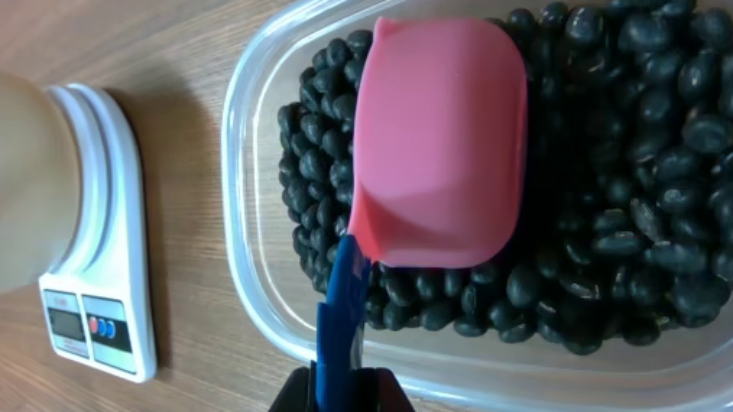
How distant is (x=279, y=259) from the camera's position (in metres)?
0.171

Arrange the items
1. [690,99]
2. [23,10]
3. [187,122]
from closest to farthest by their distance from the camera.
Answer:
[690,99], [187,122], [23,10]

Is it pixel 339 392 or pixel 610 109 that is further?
pixel 610 109

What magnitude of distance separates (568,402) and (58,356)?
1.591ft

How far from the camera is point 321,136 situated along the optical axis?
0.155 m

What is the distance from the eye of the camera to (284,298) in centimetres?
16.4

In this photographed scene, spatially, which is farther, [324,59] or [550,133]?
[324,59]

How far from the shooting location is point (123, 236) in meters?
0.310

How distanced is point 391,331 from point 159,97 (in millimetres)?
249

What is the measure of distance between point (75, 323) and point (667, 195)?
15.94 inches

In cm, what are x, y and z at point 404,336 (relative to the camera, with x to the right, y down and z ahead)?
(1.2, 4.3, 15.4)

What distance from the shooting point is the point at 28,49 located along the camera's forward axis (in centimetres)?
44.5

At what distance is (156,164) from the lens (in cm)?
32.2

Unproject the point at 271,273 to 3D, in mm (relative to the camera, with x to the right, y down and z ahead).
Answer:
(-35, 25, 167)

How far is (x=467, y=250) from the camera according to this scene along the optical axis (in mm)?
121

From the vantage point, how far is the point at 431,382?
0.420ft

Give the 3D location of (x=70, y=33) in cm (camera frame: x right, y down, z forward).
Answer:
(-25.4, -14.8, 39.2)

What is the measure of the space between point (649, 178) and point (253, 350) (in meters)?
0.226

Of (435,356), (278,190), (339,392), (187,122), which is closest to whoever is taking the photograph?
(339,392)

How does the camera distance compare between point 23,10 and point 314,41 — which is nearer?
point 314,41

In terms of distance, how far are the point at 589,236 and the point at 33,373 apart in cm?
56.5

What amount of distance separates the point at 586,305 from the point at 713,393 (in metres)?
0.035

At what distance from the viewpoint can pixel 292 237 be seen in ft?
0.576
